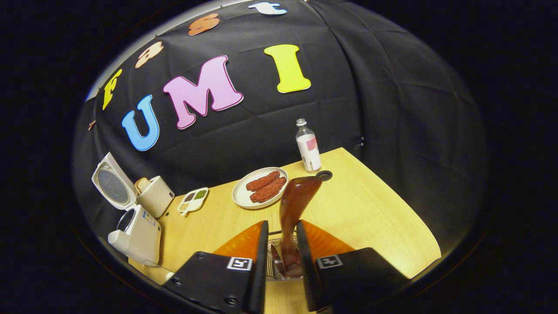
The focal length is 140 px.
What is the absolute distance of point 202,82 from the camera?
460mm

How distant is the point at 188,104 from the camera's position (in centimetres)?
49.4

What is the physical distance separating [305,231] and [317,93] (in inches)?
25.95

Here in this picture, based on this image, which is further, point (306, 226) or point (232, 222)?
point (232, 222)

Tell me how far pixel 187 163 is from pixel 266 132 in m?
0.452

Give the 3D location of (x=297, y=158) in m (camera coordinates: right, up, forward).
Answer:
(0.096, 0.009, 0.711)

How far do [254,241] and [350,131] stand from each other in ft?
2.548

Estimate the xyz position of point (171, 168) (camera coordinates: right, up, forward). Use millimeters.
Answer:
(-608, -52, 614)

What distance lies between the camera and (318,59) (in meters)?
0.499

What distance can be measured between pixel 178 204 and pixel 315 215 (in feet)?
2.026

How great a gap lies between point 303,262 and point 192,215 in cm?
51.2

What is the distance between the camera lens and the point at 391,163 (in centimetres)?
58.3

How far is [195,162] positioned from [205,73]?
0.507 m

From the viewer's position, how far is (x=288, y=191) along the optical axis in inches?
3.84

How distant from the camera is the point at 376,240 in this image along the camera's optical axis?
17.0cm

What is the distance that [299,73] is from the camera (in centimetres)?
52.4

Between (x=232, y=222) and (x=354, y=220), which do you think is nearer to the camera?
(x=354, y=220)

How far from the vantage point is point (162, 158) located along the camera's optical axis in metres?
0.578

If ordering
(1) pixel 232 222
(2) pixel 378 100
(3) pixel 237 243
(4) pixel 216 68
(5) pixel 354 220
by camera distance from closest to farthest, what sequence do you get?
(3) pixel 237 243 < (5) pixel 354 220 < (1) pixel 232 222 < (4) pixel 216 68 < (2) pixel 378 100

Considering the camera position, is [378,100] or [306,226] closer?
[306,226]

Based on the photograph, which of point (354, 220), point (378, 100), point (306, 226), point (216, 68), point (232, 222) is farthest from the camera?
point (378, 100)

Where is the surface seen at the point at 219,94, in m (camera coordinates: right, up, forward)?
(-0.261, 0.328, 0.507)

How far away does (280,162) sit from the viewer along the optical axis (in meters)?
0.704
